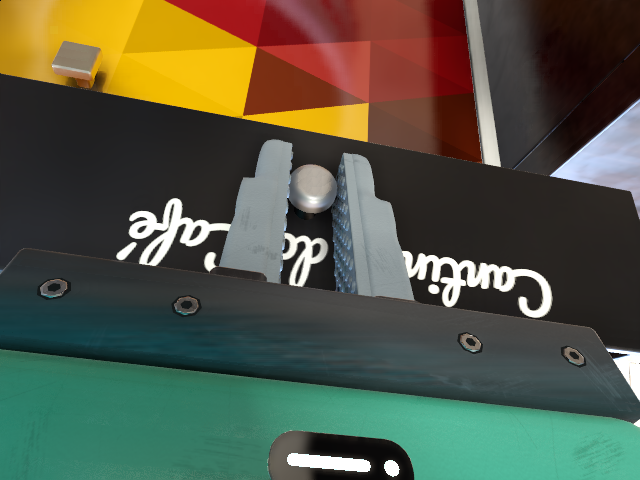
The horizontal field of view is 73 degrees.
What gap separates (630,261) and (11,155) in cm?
25.2

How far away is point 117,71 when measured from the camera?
33.2cm

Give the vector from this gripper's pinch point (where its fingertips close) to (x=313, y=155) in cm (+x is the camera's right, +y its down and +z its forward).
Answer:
(0.0, -0.9, 1.8)

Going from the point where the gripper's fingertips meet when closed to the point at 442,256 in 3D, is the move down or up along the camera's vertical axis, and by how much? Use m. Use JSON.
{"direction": "down", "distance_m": 0.033}

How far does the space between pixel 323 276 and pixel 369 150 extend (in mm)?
64

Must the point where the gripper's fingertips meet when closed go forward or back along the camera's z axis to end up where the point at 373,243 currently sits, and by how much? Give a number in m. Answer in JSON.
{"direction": "back", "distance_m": 0.047}

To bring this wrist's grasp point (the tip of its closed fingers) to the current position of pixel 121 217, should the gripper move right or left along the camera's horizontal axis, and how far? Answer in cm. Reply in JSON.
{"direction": "left", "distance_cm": 6.8}

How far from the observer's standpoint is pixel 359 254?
113 mm

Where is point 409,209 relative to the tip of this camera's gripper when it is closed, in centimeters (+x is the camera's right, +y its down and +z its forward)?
(4.0, 1.4, 1.5)

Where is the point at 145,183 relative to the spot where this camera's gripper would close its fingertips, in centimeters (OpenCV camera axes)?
(-6.2, 0.5, -0.3)

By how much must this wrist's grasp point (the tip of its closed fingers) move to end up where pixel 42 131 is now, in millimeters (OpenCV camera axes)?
(-101, -14, -1)

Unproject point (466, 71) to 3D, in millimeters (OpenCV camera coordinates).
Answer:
(140, -161, 410)

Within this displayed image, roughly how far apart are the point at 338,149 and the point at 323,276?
2.33 inches

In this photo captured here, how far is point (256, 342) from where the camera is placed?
0.069 metres

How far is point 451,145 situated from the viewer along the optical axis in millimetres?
364

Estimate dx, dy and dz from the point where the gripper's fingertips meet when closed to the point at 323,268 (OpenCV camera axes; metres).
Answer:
(0.004, 0.037, -0.004)

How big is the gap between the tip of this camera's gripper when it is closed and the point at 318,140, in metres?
0.027

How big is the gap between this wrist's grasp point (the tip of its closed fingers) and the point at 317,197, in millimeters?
19

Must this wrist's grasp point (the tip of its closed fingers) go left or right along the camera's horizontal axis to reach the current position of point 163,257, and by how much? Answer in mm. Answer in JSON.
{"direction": "left", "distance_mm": 52}

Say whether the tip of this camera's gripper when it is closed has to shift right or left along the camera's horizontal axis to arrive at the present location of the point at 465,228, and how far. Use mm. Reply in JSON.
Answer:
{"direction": "right", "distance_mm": 63}
